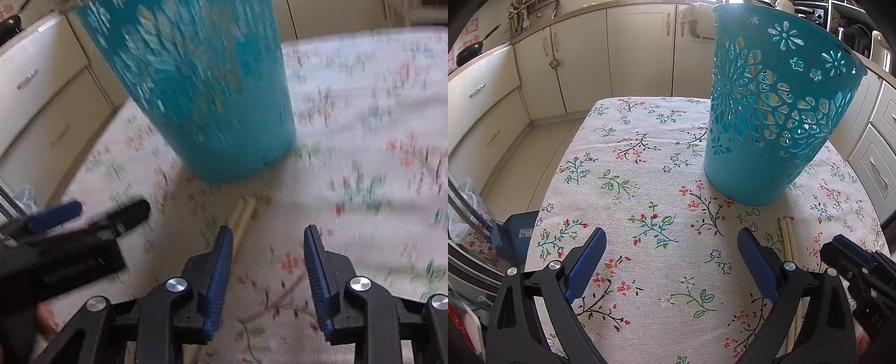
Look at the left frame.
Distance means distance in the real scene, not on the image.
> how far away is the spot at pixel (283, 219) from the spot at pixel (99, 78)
It comes to 1.535 m.
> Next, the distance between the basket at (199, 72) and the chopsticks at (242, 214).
That's roughly 0.095 m.
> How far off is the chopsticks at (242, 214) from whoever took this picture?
I'd say 0.178 m.
